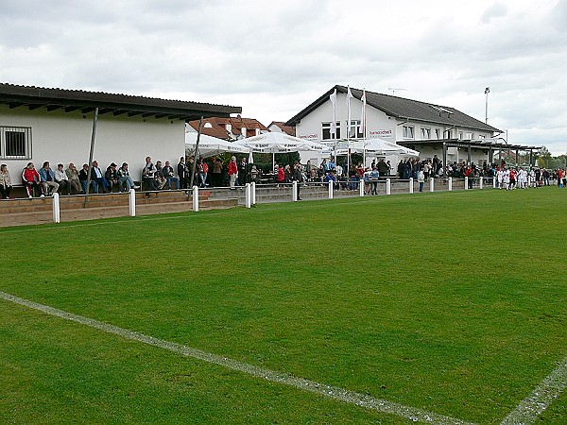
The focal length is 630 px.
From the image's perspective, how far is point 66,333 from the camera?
617 cm

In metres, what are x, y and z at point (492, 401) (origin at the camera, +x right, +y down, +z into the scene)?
(1.48, 1.34, 4.44)

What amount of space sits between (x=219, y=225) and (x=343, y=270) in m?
7.40

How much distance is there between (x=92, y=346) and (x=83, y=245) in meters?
7.10

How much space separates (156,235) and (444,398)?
10.4 meters

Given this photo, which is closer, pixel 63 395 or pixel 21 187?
pixel 63 395

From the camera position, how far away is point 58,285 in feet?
27.9

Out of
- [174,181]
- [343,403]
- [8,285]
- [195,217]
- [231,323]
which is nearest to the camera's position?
[343,403]

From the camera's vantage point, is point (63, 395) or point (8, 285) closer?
point (63, 395)

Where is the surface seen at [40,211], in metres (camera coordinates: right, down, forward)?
(-6.78, -0.04, 17.55)

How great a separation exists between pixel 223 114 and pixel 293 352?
19541 mm

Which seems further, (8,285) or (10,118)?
(10,118)

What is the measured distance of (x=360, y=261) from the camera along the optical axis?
10305mm

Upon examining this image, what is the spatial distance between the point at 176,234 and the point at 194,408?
10064 mm

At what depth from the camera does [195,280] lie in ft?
28.7

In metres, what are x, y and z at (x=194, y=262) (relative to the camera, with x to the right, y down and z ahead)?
(-1.47, 0.82, 10.38)

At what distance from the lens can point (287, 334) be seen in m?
6.08

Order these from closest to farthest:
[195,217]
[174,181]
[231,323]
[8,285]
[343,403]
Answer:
[343,403] < [231,323] < [8,285] < [195,217] < [174,181]

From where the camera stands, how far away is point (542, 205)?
2431cm

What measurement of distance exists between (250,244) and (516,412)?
8.57m

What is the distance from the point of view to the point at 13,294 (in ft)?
26.3

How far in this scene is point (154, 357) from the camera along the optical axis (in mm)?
5445

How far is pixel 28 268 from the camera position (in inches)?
388
